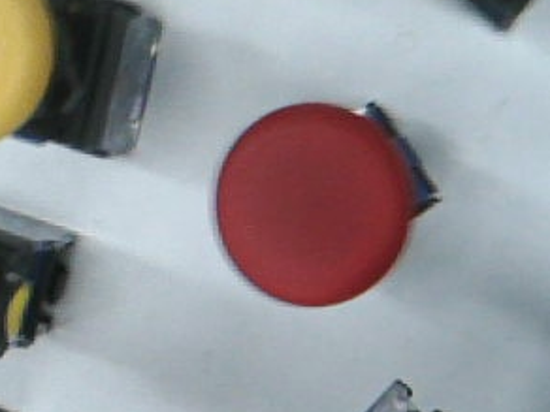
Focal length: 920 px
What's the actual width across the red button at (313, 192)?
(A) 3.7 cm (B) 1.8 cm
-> A
